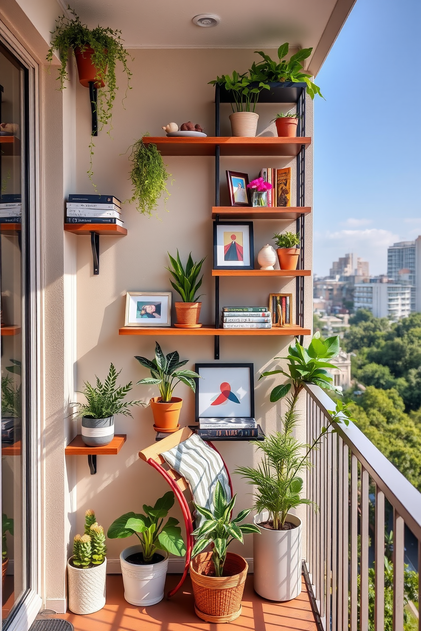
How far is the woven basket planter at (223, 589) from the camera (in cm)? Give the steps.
Endpoints: (211, 552), (211, 622)
Real size ≈ 30.9 cm
Apparent size = 622 − 552 = 70 px
Focal length ≈ 500 px
Depth = focal length × real size ÷ apparent size = 500 × 30.9 ÷ 70 = 220.7 cm
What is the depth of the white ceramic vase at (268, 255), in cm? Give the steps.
Endpoints: (267, 244), (267, 270)
Real size ≈ 12.9 cm
Apparent size = 270 − 244 = 26 px
Depth = focal length × real size ÷ apparent size = 500 × 12.9 ÷ 26 = 248.1 cm
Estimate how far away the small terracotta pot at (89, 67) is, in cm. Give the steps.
Endpoints: (84, 48), (98, 88)
Real size ≈ 19.9 cm
Apparent size = √((98 − 84)² + (88 − 48)²) = 42 px
Depth = focal length × real size ÷ apparent size = 500 × 19.9 ÷ 42 = 236.9 cm
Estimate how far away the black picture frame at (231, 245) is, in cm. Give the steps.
Endpoints: (233, 221), (233, 269)
Real size ≈ 24.6 cm
Apparent size = 269 − 221 = 48 px
Depth = focal length × real size ÷ apparent size = 500 × 24.6 ÷ 48 = 256.2 cm
